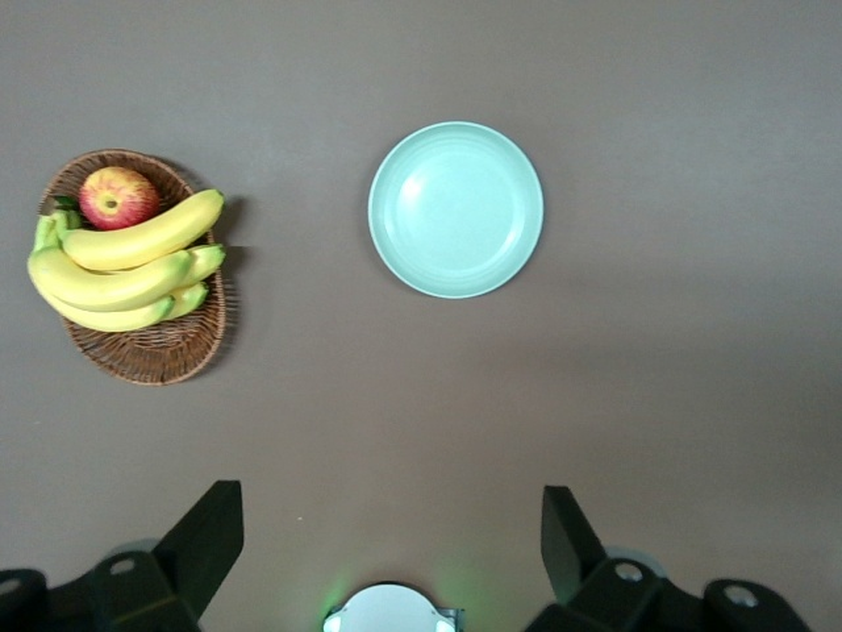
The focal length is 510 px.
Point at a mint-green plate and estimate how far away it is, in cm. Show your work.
Position in the image: (454, 200)
Edges: (455, 121), (455, 298)
Apparent size = 298 - 121 = 177 px
Real size ~ 19.8 cm
Depth = focal length * real size / apparent size = 510 * 19.8 / 177 = 57.1 cm
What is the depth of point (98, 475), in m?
0.693
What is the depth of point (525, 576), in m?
0.720
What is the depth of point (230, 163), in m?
0.597
